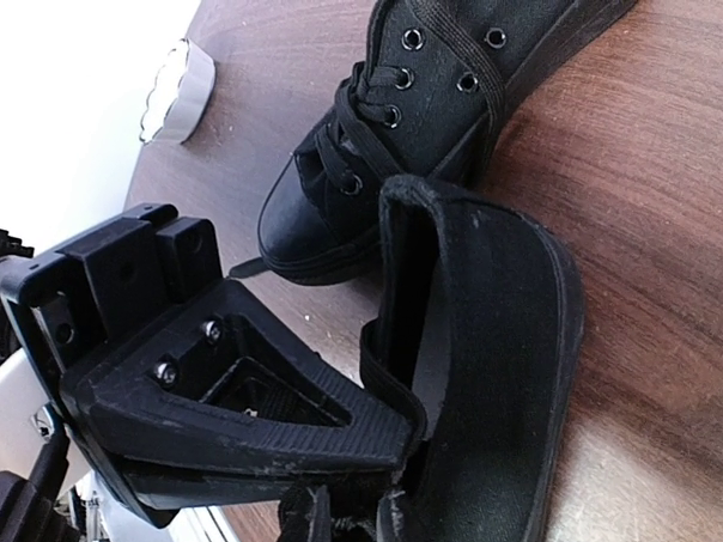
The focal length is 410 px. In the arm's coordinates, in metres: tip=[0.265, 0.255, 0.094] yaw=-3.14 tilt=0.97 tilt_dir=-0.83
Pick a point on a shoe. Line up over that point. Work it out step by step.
Shoe: at (424, 108)
Going straight down, the gripper lands at: (352, 501)
Error right in the picture ≈ 0.008 m
Error up in the picture ≈ 0.128 m
Picture right, in the arm's axes = (cos(yaw), sin(yaw)) = (cos(-3.14), sin(-3.14)) = (-1.000, -0.002)
Picture up, in the arm's axes = (-sin(yaw), cos(yaw)) = (0.002, -1.000)
Move = error right × picture right + error up × picture up = 0.008 × (-1.000, -0.002) + 0.128 × (0.002, -1.000) = (-0.008, -0.128) m
Target = tip + move = (0.265, 0.255) + (-0.008, -0.128) = (0.257, 0.127) m
Length of the move = √((-0.008)² + (-0.128)²) = 0.128 m
Lined up before the move (within 0.02 m)? 0.128 ≥ 0.02, so no
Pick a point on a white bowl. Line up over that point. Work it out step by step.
White bowl: at (176, 102)
Going straight down, the gripper lands at: (352, 501)
Error right in the picture ≈ -0.284 m
Error up in the picture ≈ 0.317 m
Picture right, in the arm's axes = (cos(yaw), sin(yaw)) = (cos(-3.14), sin(-3.14)) = (-1.000, -0.002)
Picture up, in the arm's axes = (-sin(yaw), cos(yaw)) = (0.002, -1.000)
Move = error right × picture right + error up × picture up = -0.284 × (-1.000, -0.002) + 0.317 × (0.002, -1.000) = (0.285, -0.316) m
Target = tip + move = (0.265, 0.255) + (0.285, -0.316) = (0.550, -0.061) m
Length of the move = √(0.285² + (-0.316)²) = 0.426 m
Lined up before the move (within 0.02 m)? 0.426 ≥ 0.02, so no
